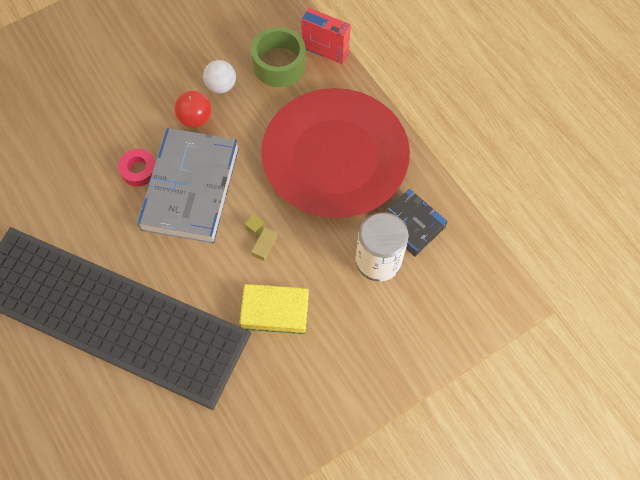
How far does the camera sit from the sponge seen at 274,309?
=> Its depth is about 4 ft.
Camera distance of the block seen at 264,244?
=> It's about 4 ft away.
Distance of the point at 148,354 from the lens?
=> Around 4 ft.
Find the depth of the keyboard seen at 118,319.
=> Estimated at 4 ft.
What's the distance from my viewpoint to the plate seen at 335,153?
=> I'd say 4 ft.
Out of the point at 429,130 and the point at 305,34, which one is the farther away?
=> My answer is the point at 429,130.
